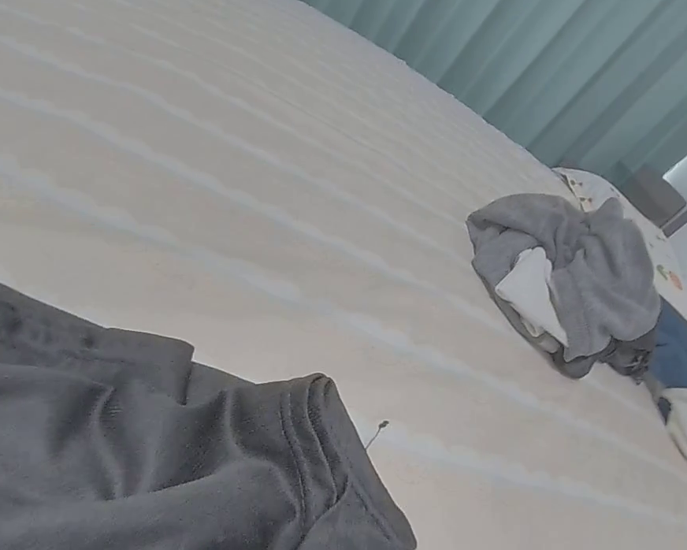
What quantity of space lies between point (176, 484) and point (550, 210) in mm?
468

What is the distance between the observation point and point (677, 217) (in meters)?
1.188

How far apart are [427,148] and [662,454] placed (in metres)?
0.552

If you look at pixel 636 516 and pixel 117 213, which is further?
pixel 636 516

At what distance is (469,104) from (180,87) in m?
1.326

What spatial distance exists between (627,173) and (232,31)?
1.614m

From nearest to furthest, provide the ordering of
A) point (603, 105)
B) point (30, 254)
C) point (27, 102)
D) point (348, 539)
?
point (348, 539)
point (30, 254)
point (27, 102)
point (603, 105)

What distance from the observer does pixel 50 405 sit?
0.428ft

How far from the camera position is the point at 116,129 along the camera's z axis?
294 mm

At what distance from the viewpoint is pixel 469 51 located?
1.361 meters

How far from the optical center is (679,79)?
1209 mm

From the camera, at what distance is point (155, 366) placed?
16.5 centimetres

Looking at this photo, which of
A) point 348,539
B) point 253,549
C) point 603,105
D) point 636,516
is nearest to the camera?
point 253,549

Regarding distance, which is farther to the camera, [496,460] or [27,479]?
[496,460]

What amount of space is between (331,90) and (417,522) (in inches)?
22.58

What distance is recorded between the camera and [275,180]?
0.348 metres

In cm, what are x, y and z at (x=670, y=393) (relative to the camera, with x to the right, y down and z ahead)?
(47.0, 14.6, 46.6)

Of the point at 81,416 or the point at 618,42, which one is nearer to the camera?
the point at 81,416

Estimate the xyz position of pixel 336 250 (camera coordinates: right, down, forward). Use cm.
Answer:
(-0.6, -1.9, 32.0)

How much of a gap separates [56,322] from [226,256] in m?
0.114

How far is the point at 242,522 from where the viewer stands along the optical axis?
133mm

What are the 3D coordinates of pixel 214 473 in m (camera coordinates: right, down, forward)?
(-0.052, 0.076, 0.145)

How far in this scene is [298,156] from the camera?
15.68 inches
